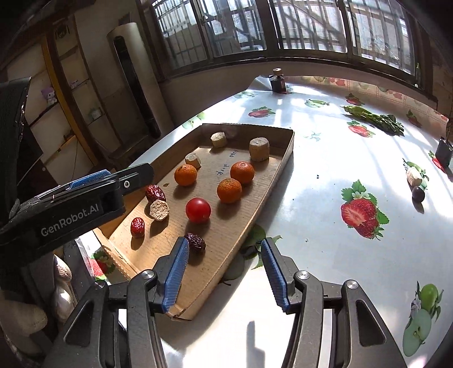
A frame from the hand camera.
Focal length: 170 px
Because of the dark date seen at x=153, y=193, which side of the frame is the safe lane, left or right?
Right.

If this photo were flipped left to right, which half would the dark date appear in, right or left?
Right.

